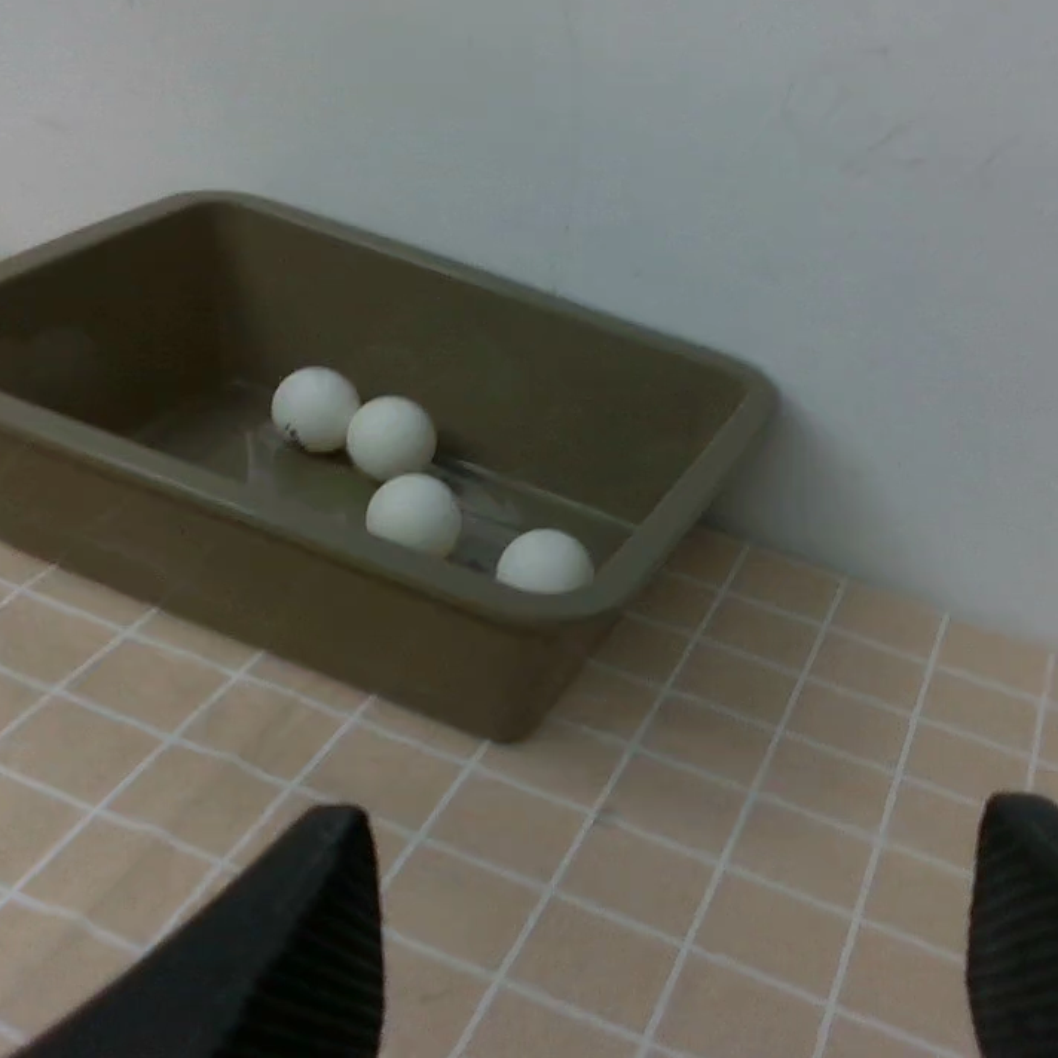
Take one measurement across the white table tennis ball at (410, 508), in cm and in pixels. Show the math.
Physical size: about 3.9 cm
Edges: (372, 496), (461, 526)
Size in the image = sqrt((461 - 372)^2 + (526 - 496)^2) = 94 px
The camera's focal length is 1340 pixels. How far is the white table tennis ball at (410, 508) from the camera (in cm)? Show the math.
Distance = focal length * physical size / size in the image = 1340 * 3.9 / 94 = 55.6 cm
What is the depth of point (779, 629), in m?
0.588
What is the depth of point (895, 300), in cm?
56.8
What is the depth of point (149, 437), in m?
0.627
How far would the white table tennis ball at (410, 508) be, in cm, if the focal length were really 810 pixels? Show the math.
Distance = focal length * physical size / size in the image = 810 * 3.9 / 94 = 33.6 cm
